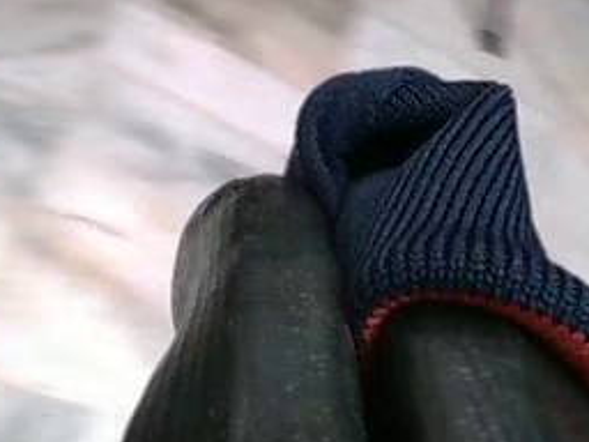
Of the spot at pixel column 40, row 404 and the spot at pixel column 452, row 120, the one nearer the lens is the spot at pixel column 452, row 120.
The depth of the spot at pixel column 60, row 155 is 1032 millimetres.
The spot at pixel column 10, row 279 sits 932 millimetres from the camera.
